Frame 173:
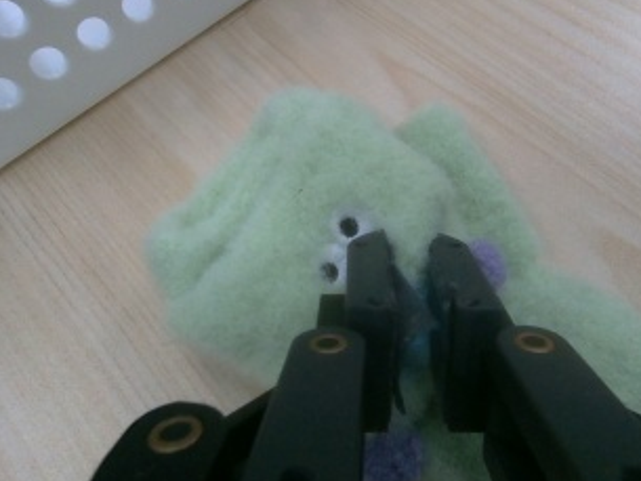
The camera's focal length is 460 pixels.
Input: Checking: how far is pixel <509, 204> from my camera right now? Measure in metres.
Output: The z-distance from the camera to pixel <509, 204> is 0.124 m.
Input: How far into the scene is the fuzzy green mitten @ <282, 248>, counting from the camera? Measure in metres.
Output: The fuzzy green mitten @ <282, 248> sits 0.110 m from the camera.
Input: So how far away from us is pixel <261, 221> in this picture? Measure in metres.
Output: The range from the camera to pixel <261, 221> is 0.130 m.
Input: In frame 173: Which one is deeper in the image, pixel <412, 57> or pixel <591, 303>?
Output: Of pixel <591, 303> and pixel <412, 57>, the more remote from the camera is pixel <412, 57>.
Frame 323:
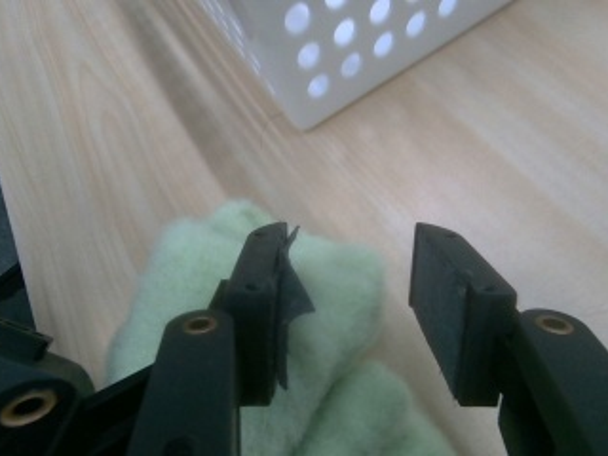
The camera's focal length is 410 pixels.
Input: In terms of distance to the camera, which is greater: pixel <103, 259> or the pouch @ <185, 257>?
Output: Between pixel <103, 259> and the pouch @ <185, 257>, the object deeper in the scene is pixel <103, 259>.
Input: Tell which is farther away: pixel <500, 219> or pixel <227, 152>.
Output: Of pixel <500, 219> and pixel <227, 152>, the more remote from the camera is pixel <227, 152>.
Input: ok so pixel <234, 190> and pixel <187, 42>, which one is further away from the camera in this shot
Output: Of pixel <234, 190> and pixel <187, 42>, the more distant from the viewpoint is pixel <187, 42>.
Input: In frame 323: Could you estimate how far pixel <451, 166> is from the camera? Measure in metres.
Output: Pixel <451, 166> is at a depth of 0.155 m.
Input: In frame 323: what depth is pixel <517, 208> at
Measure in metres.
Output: From where the picture was taken, pixel <517, 208> is about 0.141 m away.
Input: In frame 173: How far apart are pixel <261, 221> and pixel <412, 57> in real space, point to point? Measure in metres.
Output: As the crow flies, pixel <261, 221> to pixel <412, 57> is 0.076 m.
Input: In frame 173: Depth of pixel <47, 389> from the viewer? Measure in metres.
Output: The camera sees pixel <47, 389> at a depth of 0.126 m.
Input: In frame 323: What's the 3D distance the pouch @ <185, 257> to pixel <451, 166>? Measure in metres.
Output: The direct distance between the pouch @ <185, 257> and pixel <451, 166> works out to 0.105 m.
